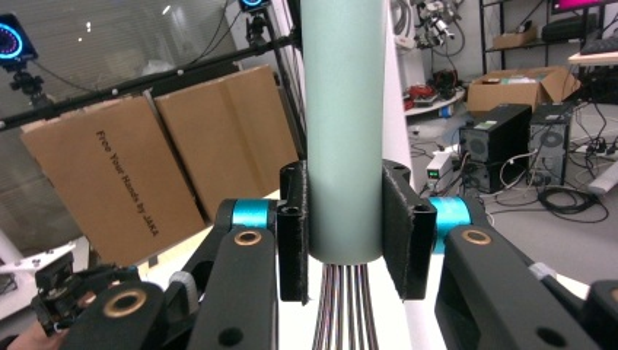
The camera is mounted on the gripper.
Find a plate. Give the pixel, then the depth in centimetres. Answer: The camera can't see the plate from here.
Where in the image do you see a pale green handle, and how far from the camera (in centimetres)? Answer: (343, 123), 8 centimetres
